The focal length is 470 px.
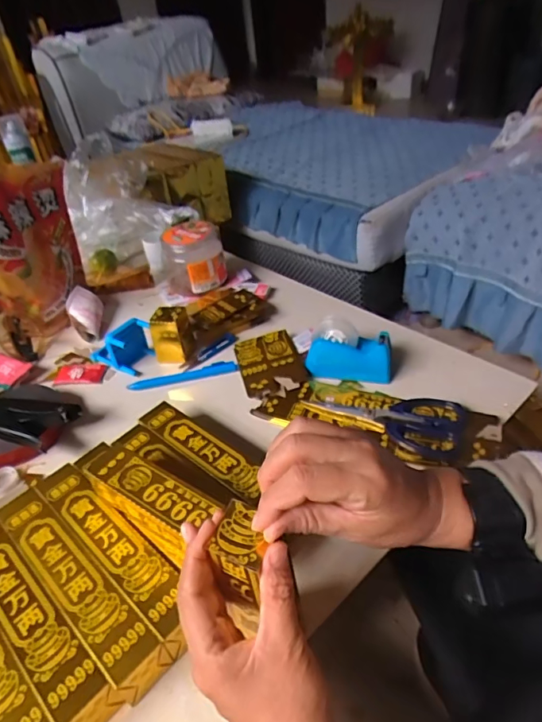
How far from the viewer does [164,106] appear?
7.358 ft

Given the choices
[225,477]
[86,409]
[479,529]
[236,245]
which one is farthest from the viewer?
[236,245]

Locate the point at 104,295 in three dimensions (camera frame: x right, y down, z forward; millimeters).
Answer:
(-317, -125, 890)

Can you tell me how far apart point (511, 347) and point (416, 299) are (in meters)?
0.353

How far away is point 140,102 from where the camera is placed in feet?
7.160

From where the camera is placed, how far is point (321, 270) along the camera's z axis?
1.454m

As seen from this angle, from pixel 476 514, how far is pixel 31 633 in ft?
1.187

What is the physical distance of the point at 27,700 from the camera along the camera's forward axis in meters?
0.342

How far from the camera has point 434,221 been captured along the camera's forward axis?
1307 millimetres

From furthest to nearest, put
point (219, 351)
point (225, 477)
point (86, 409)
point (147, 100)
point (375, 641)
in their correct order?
point (147, 100) > point (375, 641) > point (219, 351) > point (86, 409) > point (225, 477)

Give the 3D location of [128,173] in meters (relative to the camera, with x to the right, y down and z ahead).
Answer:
(-0.327, -0.427, 1.070)

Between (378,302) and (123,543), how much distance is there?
4.039ft

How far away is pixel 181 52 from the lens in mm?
2367

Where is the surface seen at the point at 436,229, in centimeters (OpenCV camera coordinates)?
(45.2, -36.0, 130.3)

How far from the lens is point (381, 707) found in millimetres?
793

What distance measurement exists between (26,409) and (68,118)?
78.26 inches

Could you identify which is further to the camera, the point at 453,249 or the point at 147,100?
the point at 147,100

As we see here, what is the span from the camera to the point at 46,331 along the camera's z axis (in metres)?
0.783

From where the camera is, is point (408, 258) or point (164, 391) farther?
point (408, 258)

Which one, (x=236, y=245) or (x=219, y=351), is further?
(x=236, y=245)

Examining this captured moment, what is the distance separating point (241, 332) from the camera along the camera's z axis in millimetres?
758

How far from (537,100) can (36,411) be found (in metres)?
1.529

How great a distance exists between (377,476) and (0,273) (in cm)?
66.5
